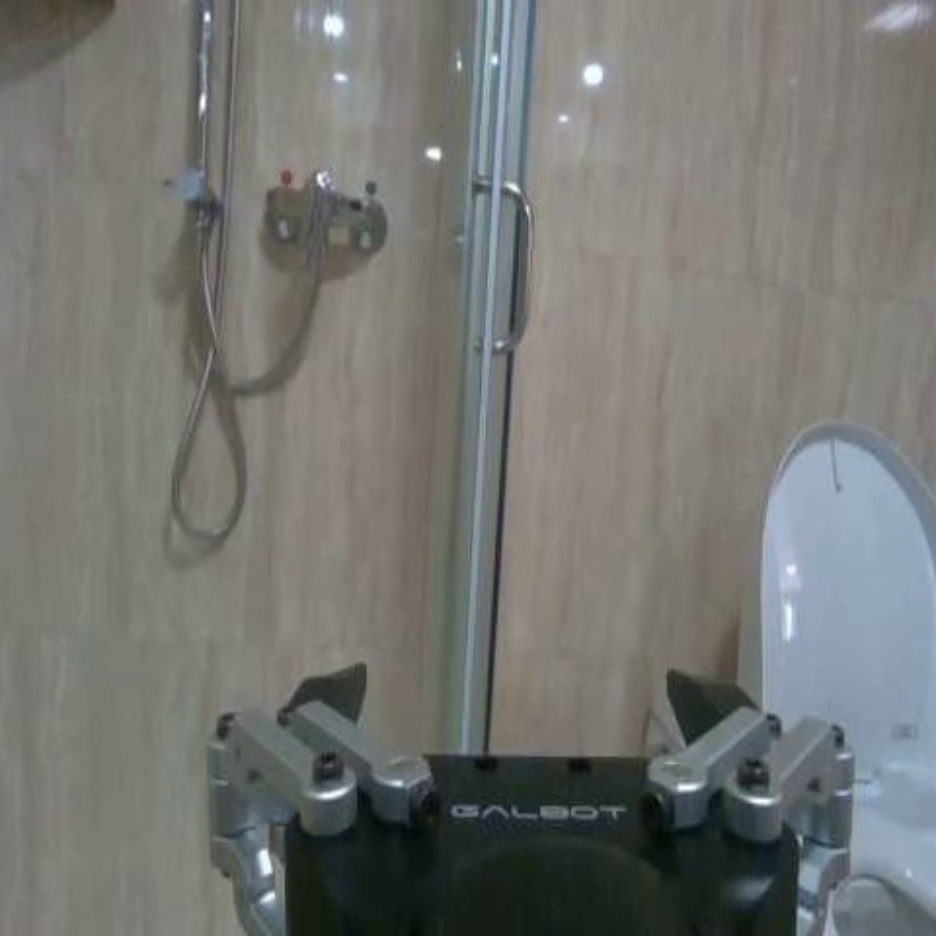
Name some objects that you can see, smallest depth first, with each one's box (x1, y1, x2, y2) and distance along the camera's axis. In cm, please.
- glass shower door: [431, 0, 534, 751], 77.2 cm
- metal door handle: [474, 176, 534, 355], 78.8 cm
- metal shower hose: [172, 0, 333, 548], 106.2 cm

